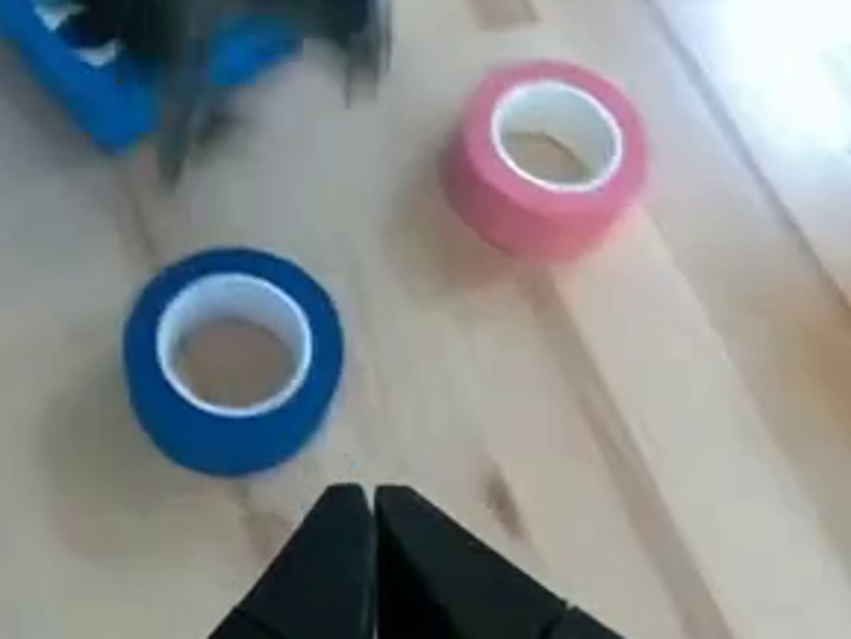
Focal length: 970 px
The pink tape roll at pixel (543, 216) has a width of 58 millimetres.
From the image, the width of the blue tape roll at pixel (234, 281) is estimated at 58 millimetres.
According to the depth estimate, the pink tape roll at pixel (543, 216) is 292 millimetres from the camera.
